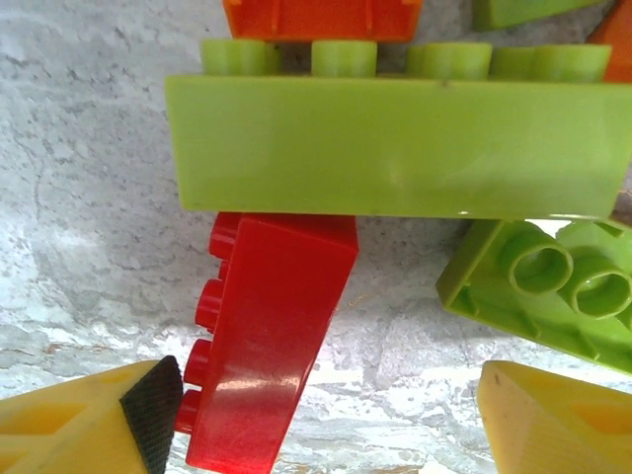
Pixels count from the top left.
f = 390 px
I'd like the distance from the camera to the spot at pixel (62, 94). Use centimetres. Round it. 8
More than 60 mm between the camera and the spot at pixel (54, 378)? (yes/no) Yes
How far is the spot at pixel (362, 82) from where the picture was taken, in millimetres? 49
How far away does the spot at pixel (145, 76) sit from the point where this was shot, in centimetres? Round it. 8
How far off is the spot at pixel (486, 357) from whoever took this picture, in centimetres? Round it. 11
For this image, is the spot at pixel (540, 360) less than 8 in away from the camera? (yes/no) Yes
